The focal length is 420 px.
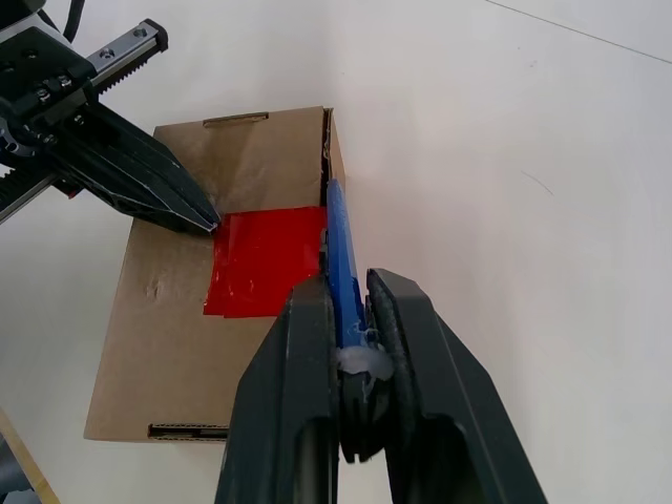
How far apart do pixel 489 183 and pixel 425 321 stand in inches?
6.79

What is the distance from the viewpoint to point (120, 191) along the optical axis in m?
0.148

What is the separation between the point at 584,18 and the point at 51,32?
0.941ft

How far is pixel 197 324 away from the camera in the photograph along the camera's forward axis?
0.133m

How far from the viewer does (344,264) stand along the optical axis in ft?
0.300

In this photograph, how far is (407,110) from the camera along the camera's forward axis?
249 millimetres

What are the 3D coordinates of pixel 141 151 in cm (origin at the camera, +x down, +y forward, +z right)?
(-3.7, 15.3, -7.0)

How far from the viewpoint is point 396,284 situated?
83 millimetres

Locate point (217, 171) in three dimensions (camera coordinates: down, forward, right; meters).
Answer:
(-0.031, 0.164, -0.044)

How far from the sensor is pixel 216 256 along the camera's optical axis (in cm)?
14.4

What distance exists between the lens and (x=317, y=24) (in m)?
0.292

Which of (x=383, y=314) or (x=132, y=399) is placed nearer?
(x=383, y=314)

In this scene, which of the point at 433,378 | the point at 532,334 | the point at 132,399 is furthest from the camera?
the point at 532,334

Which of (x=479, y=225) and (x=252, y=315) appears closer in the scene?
(x=252, y=315)

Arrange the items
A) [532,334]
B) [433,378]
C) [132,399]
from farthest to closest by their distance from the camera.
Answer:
[532,334] → [132,399] → [433,378]

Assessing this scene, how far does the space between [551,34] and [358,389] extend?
0.915 feet

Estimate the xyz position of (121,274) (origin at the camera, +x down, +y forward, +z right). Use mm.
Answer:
(9, 152, -77)

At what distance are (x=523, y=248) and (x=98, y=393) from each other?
0.624 ft

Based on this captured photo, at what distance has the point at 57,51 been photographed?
0.489 ft

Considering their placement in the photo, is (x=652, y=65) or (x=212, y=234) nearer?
(x=212, y=234)

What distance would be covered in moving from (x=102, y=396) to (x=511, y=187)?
20.6 centimetres

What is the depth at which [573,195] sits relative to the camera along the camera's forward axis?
212mm

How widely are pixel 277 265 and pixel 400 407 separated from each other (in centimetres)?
8.3
